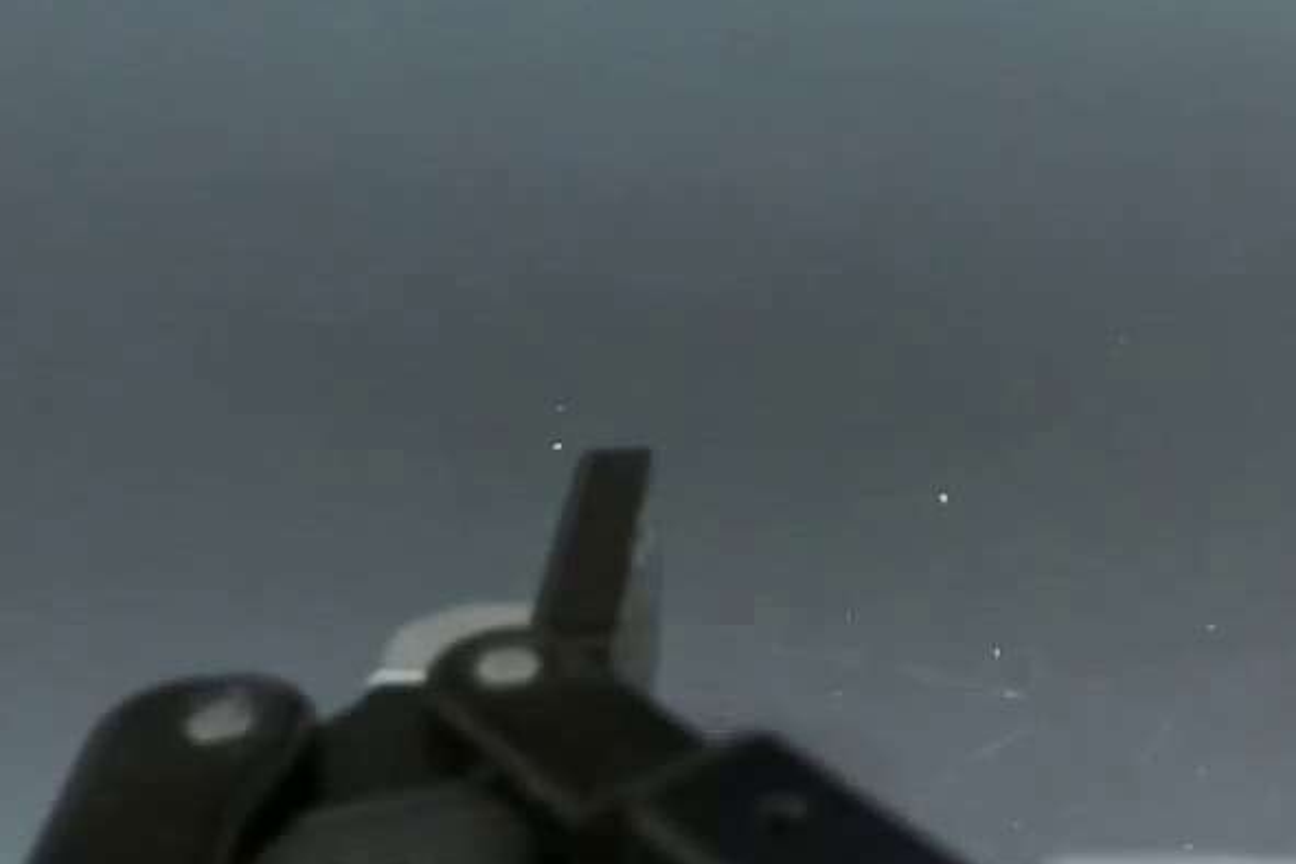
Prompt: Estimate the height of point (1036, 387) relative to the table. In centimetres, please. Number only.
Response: 0.0

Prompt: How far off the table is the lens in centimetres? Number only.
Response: 44.2

